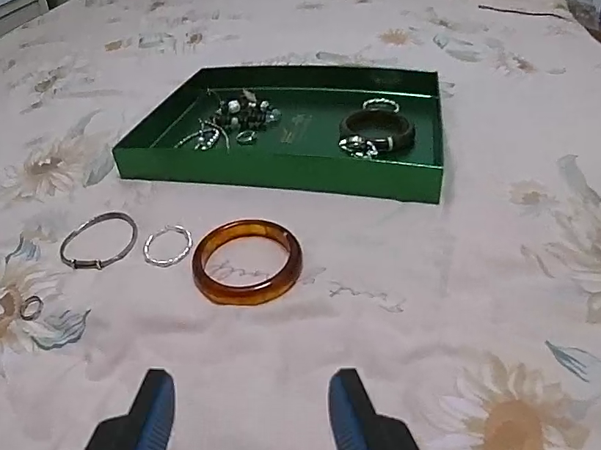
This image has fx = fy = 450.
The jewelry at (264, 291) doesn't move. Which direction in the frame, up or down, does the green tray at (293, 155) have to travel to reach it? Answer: down
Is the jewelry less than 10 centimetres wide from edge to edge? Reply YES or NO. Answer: YES
